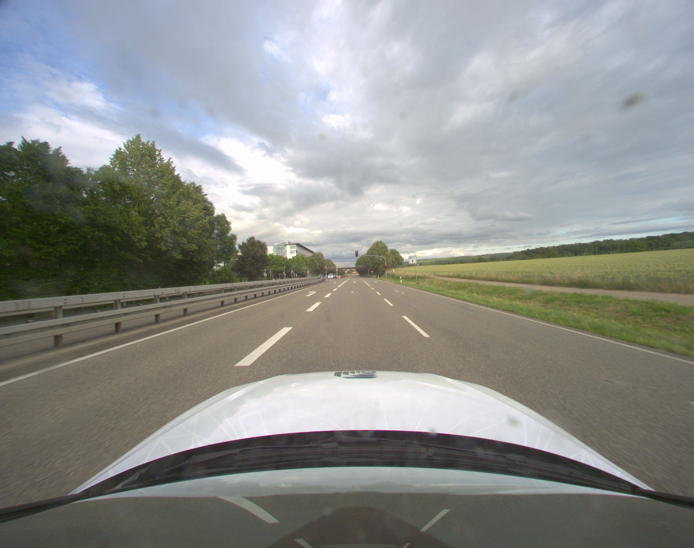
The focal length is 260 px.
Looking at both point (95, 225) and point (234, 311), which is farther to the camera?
point (95, 225)

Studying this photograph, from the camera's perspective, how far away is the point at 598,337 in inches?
223

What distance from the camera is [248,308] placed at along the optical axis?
39.2ft

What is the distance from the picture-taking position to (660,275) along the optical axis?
1294cm

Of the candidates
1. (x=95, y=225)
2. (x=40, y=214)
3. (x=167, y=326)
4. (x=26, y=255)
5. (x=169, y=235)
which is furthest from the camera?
(x=169, y=235)

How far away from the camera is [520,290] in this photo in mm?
15943

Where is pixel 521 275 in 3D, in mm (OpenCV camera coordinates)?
(14813, 229, 22709)

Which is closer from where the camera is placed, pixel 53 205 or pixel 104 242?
pixel 53 205

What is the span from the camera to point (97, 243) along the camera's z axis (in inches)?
685

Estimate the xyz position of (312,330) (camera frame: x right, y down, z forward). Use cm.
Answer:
(-106, 153, 693)

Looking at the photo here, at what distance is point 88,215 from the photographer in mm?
15668

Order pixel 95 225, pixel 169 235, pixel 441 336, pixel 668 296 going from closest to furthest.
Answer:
pixel 441 336, pixel 668 296, pixel 95 225, pixel 169 235

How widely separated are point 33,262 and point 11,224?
3.27 m

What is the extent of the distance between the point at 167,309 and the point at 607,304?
15745 millimetres

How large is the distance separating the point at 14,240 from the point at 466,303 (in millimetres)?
24692

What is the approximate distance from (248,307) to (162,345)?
6547mm

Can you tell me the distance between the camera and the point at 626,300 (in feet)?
32.4

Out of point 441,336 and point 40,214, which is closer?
point 441,336

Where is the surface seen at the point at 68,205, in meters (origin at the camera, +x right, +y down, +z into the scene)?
(-16.91, -3.98, 15.52)

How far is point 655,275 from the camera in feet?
43.2

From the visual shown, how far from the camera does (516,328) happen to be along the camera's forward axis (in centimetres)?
664

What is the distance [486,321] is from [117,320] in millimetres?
9794

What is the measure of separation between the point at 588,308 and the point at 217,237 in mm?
35731
